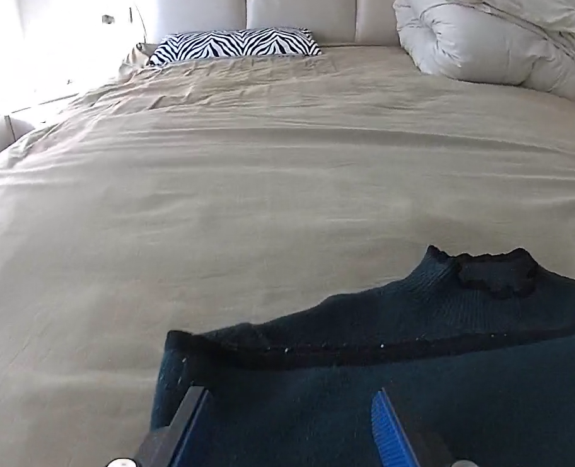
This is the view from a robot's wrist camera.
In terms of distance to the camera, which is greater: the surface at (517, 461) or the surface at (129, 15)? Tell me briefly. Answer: the surface at (129, 15)
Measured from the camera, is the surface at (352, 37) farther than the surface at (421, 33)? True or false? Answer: true
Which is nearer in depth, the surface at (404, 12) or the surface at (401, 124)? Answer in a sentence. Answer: The surface at (401, 124) is nearer the lens.
